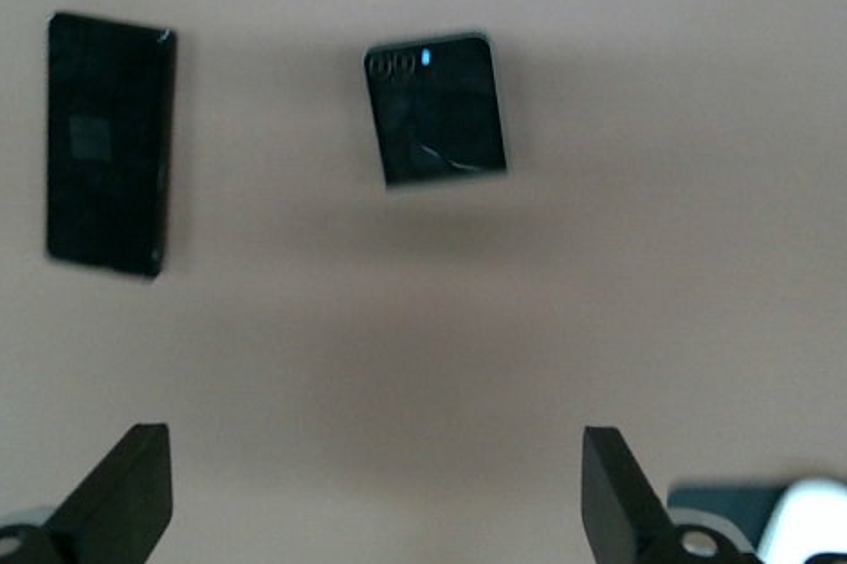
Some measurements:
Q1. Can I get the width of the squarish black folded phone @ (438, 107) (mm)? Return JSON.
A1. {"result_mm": 71}

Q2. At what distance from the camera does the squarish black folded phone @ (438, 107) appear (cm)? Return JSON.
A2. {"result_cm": 39.4}

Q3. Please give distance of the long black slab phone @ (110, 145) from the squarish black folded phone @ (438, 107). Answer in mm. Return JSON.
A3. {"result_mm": 195}

